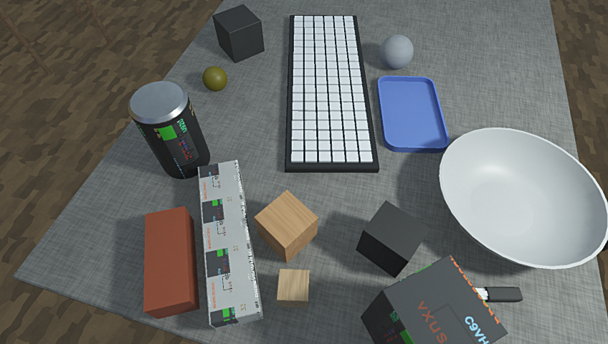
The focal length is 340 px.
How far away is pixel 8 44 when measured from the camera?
208.6 centimetres

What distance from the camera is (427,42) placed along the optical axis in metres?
0.631

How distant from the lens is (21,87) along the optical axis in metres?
1.885

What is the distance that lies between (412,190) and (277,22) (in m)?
0.429

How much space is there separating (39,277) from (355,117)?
450 millimetres

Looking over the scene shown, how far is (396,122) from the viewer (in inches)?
20.43

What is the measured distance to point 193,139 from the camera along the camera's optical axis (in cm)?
41.4

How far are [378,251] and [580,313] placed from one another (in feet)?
0.764

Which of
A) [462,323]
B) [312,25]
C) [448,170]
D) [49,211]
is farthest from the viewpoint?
[49,211]

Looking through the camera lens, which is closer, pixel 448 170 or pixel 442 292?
pixel 442 292

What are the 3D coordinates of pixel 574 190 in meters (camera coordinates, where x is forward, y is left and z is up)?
(0.421, -0.338, -0.023)

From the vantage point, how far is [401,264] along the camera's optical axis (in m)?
0.357

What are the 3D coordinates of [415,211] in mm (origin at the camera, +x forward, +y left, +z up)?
(439, -145, -52)

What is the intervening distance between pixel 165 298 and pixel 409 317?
0.770ft

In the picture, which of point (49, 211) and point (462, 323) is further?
point (49, 211)

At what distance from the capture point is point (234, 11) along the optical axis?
1.895 ft

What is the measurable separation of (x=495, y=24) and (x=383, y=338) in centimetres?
64.3

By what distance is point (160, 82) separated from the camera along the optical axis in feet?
1.287

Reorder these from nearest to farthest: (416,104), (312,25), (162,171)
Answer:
1. (162,171)
2. (416,104)
3. (312,25)

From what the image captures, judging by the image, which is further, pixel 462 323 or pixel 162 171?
pixel 162 171

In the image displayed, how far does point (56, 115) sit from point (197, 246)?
1839 millimetres

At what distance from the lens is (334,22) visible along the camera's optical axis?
640mm

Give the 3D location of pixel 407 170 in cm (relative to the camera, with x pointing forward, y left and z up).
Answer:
(47.4, -14.6, 0.2)
